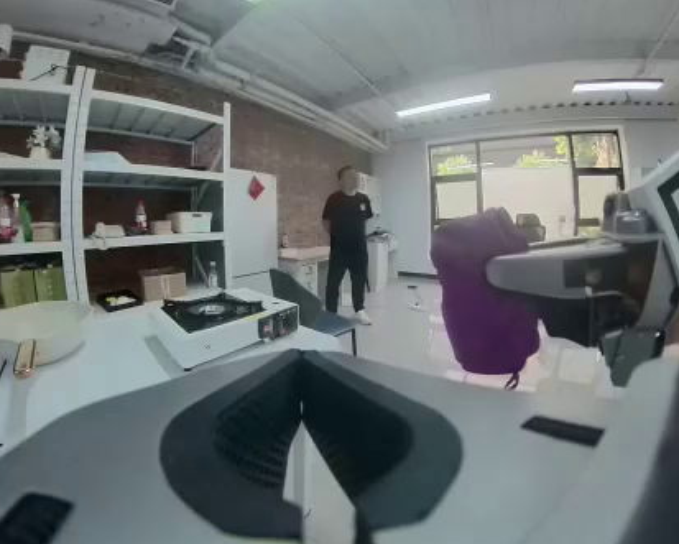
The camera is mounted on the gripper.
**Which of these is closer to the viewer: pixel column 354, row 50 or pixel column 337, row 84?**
Pixel column 354, row 50 is closer to the camera.

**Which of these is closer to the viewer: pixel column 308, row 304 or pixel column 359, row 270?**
Pixel column 308, row 304 is closer to the camera.

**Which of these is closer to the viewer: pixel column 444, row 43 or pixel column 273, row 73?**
Pixel column 444, row 43 is closer to the camera.

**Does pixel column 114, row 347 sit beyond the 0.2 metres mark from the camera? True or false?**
true

